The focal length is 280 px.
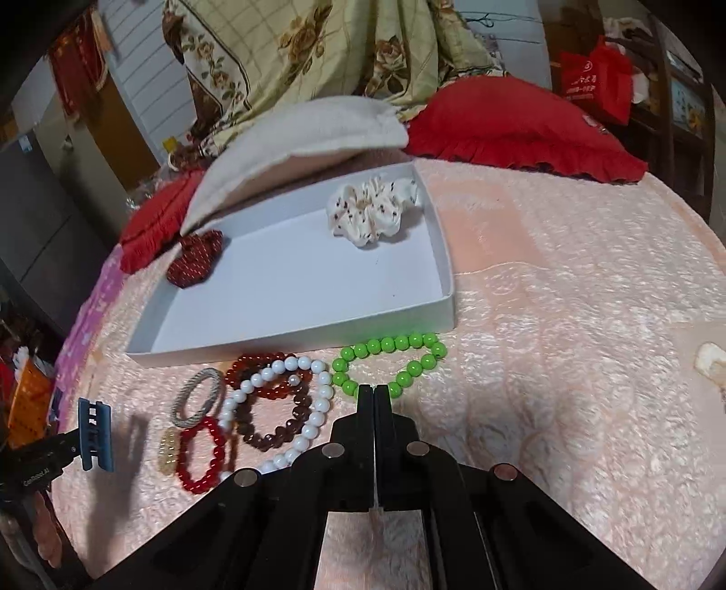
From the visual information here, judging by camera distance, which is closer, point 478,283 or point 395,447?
point 395,447

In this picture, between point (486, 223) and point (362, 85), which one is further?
point (362, 85)

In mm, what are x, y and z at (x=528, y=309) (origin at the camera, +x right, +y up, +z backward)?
(111, 9, -168)

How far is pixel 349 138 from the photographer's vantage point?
1.009 ft

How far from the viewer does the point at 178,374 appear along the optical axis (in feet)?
0.747

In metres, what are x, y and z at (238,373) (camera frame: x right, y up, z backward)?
(-0.095, -0.038, -0.193)

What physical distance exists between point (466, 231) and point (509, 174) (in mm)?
140

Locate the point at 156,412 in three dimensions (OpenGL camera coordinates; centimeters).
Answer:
(-20.4, -8.8, -20.6)

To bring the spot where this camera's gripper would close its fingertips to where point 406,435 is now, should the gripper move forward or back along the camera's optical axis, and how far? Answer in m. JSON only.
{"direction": "back", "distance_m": 0.040}

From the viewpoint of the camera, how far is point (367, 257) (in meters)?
0.241

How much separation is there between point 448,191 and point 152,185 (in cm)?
110.8

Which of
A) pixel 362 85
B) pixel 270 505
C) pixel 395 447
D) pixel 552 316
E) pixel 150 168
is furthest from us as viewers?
pixel 150 168

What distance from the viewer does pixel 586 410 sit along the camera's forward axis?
0.117 meters

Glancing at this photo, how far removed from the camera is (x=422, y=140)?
355 millimetres

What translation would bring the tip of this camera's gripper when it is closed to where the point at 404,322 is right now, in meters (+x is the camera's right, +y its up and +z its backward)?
(0.023, 0.036, -0.040)

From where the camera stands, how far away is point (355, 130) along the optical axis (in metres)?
0.305

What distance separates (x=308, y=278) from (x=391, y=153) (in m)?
0.263

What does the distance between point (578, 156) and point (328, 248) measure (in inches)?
13.36

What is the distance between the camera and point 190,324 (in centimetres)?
26.6

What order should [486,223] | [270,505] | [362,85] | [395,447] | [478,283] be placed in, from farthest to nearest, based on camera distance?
[362,85] → [486,223] → [478,283] → [395,447] → [270,505]

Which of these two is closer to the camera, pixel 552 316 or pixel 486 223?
pixel 552 316

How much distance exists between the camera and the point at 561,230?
20.0cm

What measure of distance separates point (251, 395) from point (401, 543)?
0.472 feet

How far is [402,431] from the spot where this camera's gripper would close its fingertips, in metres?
0.039

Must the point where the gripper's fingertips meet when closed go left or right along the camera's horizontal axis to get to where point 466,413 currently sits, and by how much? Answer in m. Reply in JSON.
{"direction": "right", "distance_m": 0.055}

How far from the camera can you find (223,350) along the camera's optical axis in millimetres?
196

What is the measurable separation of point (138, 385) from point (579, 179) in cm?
58.7
